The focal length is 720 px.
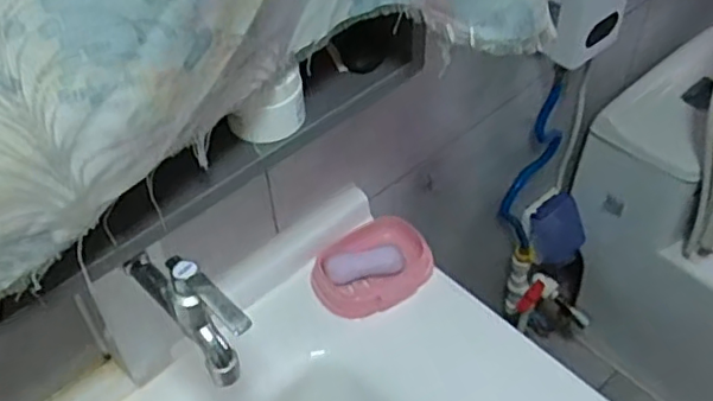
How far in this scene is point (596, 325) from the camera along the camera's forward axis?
1.50 m

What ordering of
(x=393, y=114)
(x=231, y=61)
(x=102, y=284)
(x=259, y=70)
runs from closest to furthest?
(x=231, y=61) → (x=259, y=70) → (x=102, y=284) → (x=393, y=114)

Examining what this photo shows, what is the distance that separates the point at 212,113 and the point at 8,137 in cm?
13.5

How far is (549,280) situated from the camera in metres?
1.43

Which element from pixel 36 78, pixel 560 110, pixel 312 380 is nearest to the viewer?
pixel 36 78

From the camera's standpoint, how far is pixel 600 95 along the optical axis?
48.19 inches

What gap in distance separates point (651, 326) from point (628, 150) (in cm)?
41.1

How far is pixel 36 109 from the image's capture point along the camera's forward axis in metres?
0.34

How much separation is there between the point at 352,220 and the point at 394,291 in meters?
0.11

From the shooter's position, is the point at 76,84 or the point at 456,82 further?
the point at 456,82

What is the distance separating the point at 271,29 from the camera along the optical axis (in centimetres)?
45.2

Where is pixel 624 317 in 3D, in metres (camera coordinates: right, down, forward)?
(0.527, 0.230, 1.454)

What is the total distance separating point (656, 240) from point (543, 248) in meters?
0.20

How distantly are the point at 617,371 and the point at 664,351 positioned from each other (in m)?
0.12

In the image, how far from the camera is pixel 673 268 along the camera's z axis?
4.240ft

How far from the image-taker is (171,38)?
0.36 metres

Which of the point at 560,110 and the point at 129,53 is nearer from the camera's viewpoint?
the point at 129,53

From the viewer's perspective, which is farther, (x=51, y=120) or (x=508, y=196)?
(x=508, y=196)

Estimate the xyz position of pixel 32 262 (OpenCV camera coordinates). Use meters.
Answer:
(-0.180, 0.034, 0.390)

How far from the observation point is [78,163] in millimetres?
365

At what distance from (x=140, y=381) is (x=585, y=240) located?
95.5cm

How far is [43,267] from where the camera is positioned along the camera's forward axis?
0.40 meters

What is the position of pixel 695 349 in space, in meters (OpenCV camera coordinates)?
(0.630, 0.276, 1.380)
